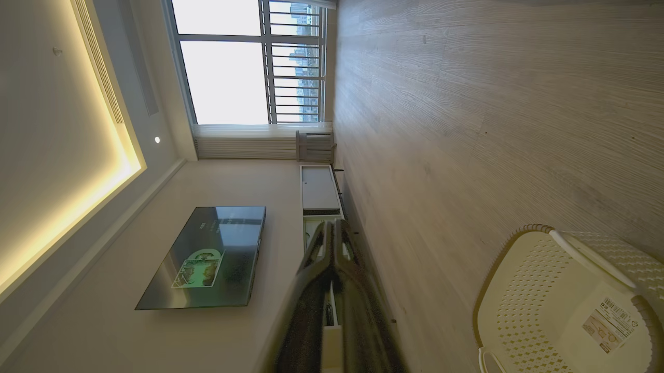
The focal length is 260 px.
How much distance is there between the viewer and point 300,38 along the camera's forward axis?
3672 mm

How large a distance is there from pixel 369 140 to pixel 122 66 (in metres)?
3.373

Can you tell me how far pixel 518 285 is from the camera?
462mm

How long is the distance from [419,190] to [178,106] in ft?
13.272

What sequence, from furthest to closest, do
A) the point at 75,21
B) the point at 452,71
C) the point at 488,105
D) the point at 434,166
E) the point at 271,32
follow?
the point at 271,32 > the point at 75,21 > the point at 434,166 > the point at 452,71 > the point at 488,105

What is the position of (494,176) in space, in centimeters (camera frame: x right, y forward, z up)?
(42.1, 66.6, 2.8)

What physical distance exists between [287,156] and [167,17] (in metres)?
2.507

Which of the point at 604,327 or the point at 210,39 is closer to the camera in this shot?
the point at 604,327

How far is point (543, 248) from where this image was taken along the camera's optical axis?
0.411 metres

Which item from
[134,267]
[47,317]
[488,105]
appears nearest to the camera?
[488,105]

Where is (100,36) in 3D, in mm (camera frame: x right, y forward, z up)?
(-2545, 2726, 1674)

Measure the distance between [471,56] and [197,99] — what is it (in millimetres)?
4456

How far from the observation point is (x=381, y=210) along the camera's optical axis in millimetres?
1670

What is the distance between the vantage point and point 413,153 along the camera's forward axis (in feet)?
3.786

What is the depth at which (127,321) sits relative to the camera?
172.1 centimetres

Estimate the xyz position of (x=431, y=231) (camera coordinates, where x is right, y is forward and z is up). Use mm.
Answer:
(393, 1013, -174)

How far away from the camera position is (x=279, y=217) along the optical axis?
2.710 meters

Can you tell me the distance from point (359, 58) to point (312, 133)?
1731mm

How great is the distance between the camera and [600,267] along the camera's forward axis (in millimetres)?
295

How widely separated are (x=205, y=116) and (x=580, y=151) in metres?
4.763

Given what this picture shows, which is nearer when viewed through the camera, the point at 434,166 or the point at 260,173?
the point at 434,166

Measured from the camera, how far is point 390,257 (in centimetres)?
153.5

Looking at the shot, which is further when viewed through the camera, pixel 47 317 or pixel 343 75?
pixel 343 75
